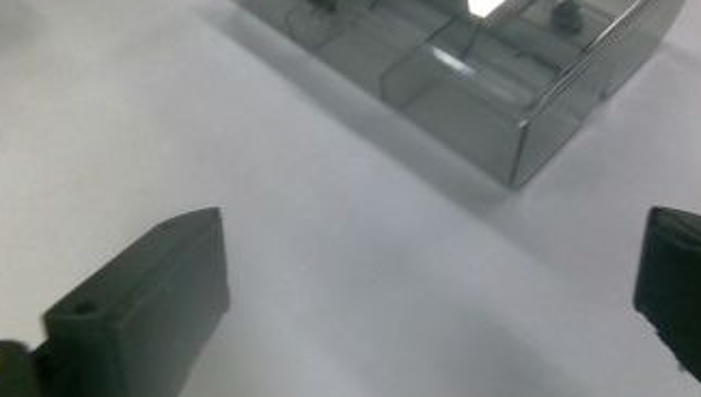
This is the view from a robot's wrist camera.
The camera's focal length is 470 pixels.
How far away from the viewer does the surface at (449,188) sit? Use cm. Number only. 17.4
How far away from the viewer does the surface at (290,277) sit? Use cm. Number only. 16.4
How far away from the viewer does the box at (451,39) sit? Use cm. Number only. 21.7
How far away from the viewer does the surface at (417,139) sit? Use cm. Number only. 18.9
How far away from the viewer does the surface at (300,160) sit? Use cm. Number only. 19.2
How far away from the viewer does the surface at (212,106) sit? Use cm. Number only. 21.6
